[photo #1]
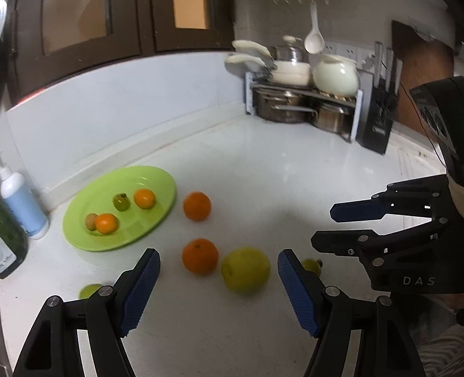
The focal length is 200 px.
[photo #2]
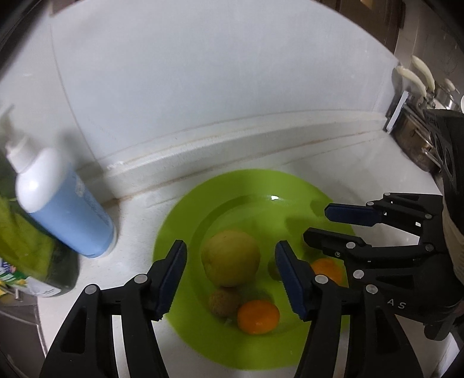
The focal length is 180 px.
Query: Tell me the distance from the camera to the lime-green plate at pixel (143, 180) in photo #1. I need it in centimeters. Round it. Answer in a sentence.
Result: Along the camera's viewing axis, the lime-green plate at pixel (143, 180) in photo #1 is 36 centimetres out.
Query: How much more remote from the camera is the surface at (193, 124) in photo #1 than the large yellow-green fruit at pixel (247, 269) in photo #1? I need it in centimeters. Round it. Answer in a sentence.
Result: From the viewpoint, the surface at (193, 124) in photo #1 is farther than the large yellow-green fruit at pixel (247, 269) in photo #1 by approximately 39 centimetres.
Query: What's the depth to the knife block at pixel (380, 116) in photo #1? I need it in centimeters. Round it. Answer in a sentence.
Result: From the lens, the knife block at pixel (380, 116) in photo #1 is about 44 centimetres away.
